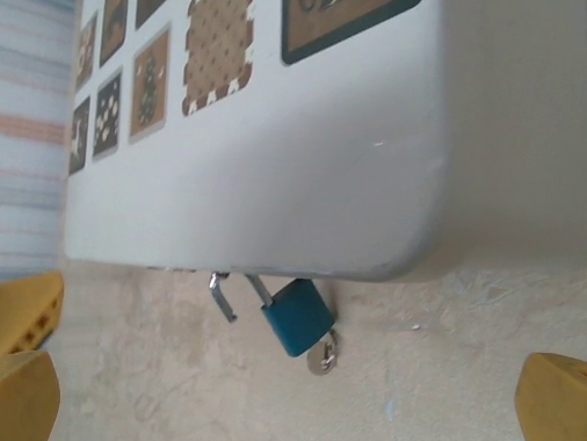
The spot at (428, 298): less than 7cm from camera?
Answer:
no
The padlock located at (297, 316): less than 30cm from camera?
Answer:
yes
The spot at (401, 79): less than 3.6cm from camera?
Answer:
no
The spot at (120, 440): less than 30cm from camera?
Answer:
no
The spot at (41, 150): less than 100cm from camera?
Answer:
yes
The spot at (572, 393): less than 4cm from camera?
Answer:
no
